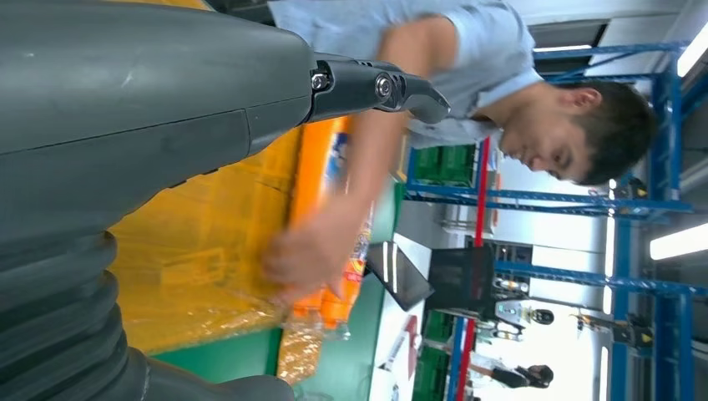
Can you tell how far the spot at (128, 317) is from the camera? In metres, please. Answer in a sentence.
The spot at (128, 317) appears at a camera distance of 0.285 metres.

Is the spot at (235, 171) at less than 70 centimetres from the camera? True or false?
True

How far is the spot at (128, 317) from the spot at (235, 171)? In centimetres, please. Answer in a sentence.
The real-world distance between the spot at (128, 317) and the spot at (235, 171) is approximately 17.0 centimetres.

